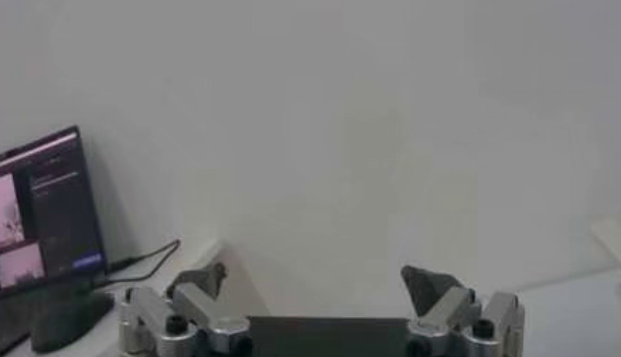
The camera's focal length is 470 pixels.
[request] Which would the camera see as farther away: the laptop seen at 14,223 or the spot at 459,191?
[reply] The laptop seen at 14,223.
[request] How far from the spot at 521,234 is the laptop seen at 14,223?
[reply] Approx. 32.3in.
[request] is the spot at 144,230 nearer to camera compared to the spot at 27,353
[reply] No.
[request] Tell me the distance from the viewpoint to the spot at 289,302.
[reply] Approx. 30.1in.
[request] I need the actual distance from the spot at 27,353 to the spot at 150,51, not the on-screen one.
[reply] Approx. 17.8in.
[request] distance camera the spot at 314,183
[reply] Approx. 28.2in.
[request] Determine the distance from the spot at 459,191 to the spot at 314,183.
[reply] Approx. 8.4in.
